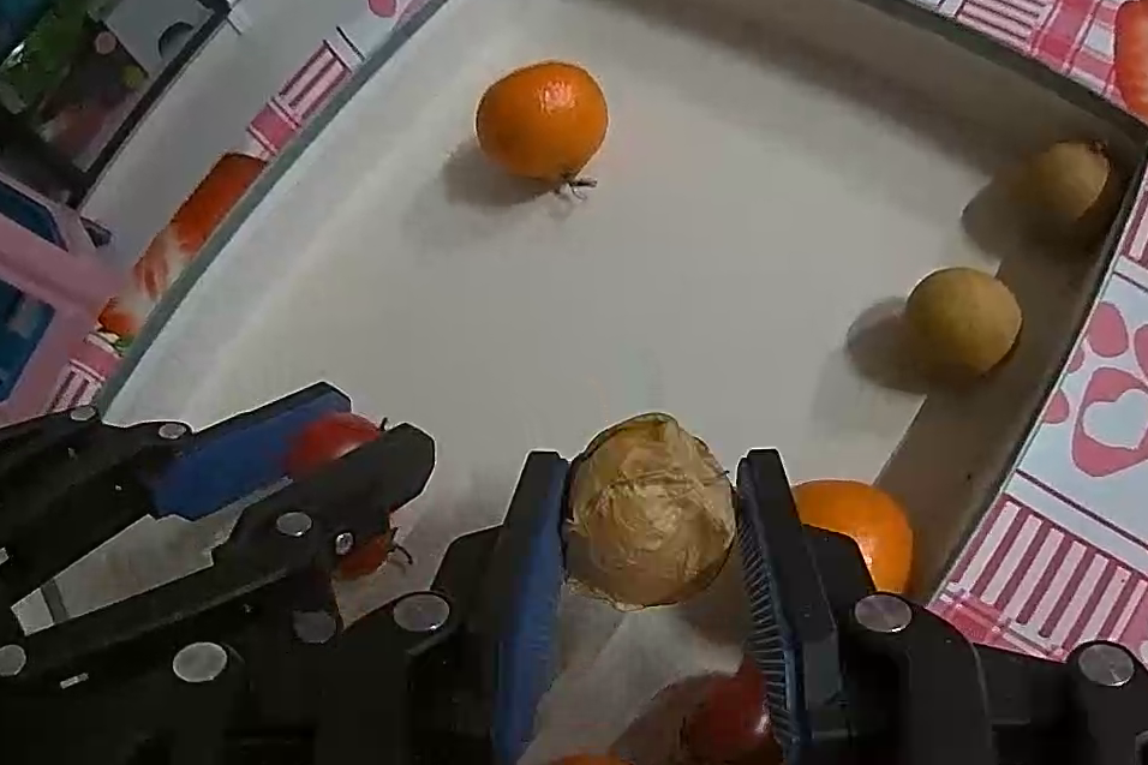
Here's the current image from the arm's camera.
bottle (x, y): No bottle in view
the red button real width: Can't see any red button
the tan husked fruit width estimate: 1.0 inches
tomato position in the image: (731, 717)
